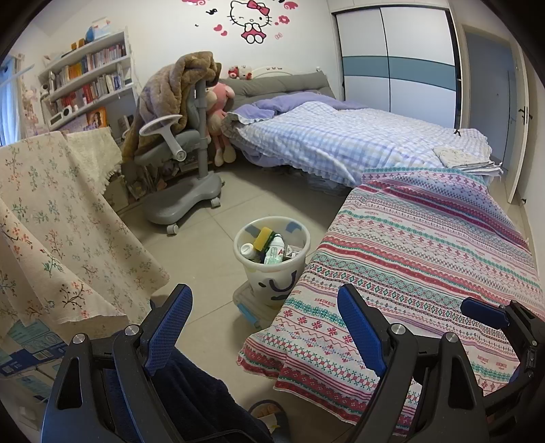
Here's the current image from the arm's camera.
Query: So how far is the point at x=207, y=274 from the point at x=228, y=195 (centimeters)? Roughly is fine.
Result: 68 cm
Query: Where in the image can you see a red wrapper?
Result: No red wrapper visible
Query: Is a yellow-green sponge visible? (yes/no)
Result: Yes
Query: Locate a striped bed cover with one point.
Result: x=425, y=258
Query: At which pixel can you see a white bin, and how far away, in centimeters?
Result: x=271, y=264, 50 cm
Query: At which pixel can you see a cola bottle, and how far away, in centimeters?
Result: No cola bottle in view
